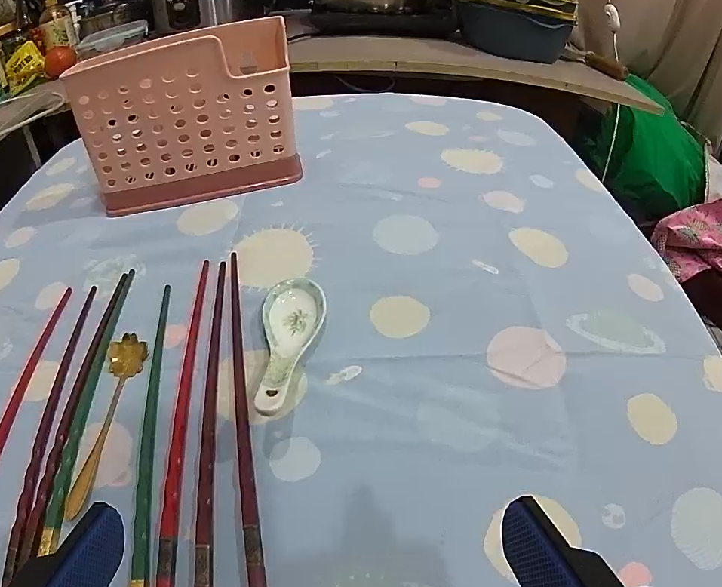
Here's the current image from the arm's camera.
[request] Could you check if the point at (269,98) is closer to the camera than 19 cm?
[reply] no
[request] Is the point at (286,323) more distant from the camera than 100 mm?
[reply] yes
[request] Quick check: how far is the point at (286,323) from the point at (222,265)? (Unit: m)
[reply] 0.079 m
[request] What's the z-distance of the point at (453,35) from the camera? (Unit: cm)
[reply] 83.6 cm
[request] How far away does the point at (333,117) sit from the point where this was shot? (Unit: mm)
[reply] 538 mm
